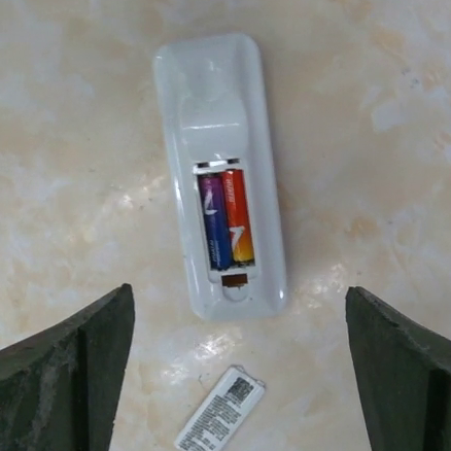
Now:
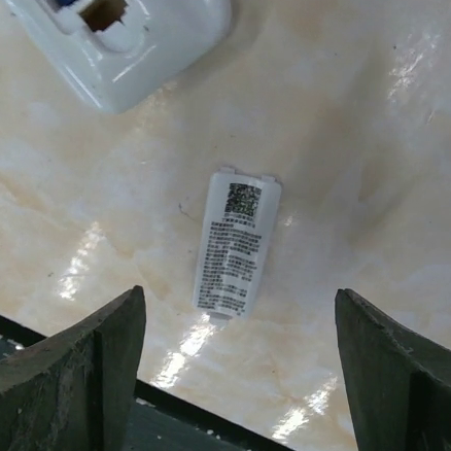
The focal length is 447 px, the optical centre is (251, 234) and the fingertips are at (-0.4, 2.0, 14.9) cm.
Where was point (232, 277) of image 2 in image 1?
[210, 434]
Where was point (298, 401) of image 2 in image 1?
out of view
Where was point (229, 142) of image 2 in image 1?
[248, 354]
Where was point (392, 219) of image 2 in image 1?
[317, 434]
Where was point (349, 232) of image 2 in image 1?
[290, 432]
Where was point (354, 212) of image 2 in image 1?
[297, 421]
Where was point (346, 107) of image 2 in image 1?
[318, 364]
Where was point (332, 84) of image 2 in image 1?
[316, 350]
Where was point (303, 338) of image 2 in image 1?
out of view
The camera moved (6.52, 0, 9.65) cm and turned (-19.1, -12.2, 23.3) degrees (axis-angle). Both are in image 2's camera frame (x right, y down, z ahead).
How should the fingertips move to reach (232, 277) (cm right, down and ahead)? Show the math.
Match in image 1: (210, 434)
Lens distortion: small
With the camera's turn undone = (210, 434) rotated by (19.1, 12.2, -23.3) degrees = (352, 260)
Parallax in x = 352 - 232 = 120 px
Pixels from centre = 352 - 251 = 101 px
Depth = (focal length * move right - pixels from centre * move ahead) / parallax = (447 * 6.52 - 101 * 9.65) / 120 = (2914.44 - 974.65) / 120 = 1939.79 / 120 = 16.2 cm
Right of the camera = (x - centre x) * depth / focal length = (232 - 251) * 16.2 / 447 = -0.7 cm
Down from the camera = (y - centre y) * depth / focal length = (277 - 234) * 16.2 / 447 = 1.6 cm
Offset = (right, down, depth) - fingertips = (-0.7, 1.6, 16.2) - (-0.4, 2.0, 14.9) = (-0.3, -0.4, 1.3) cm
Is that point where the fingertips would close? maybe
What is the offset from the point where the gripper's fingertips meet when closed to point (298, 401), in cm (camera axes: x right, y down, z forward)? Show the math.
Match in image 1: out of view, so can't triangulate
Depth by eye ~ 20.6 cm
Right of the camera = (x - centre x) * depth / focal length = (298 - 251) * 20.6 / 447 = 2.2 cm
Down from the camera = (y - centre y) * depth / focal length = (401 - 234) * 20.6 / 447 = 7.7 cm
Offset = (right, down, depth) - fingertips = (2.2, 7.7, 20.6) - (-0.4, 2.0, 14.9) = (2.6, 5.7, 5.7) cm
Is that point where the fingertips would close? no
